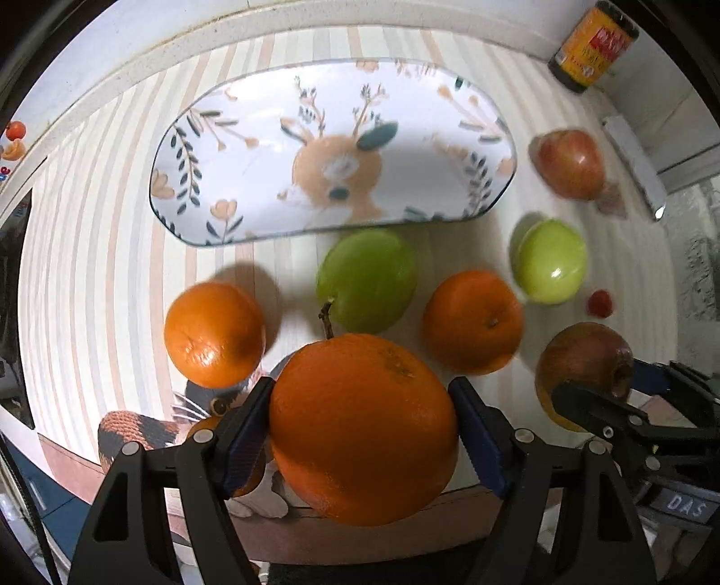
Question: If you measured straight from the point at [210, 422] to the point at [221, 221] with a ruler, what would you get?
A: 0.063 m B: 0.130 m
Answer: B

Question: Is distance camera to the point at [343, 386] smaller than 0.19 m?
A: No B: Yes
Answer: B

Question: what is distance of the point at [210, 422] to the camera
A: 0.140 m B: 0.295 m C: 0.067 m
Answer: A

Question: closest to cam between the point at [314, 227] and the point at [577, 392]?
A: the point at [577, 392] B: the point at [314, 227]
Answer: A

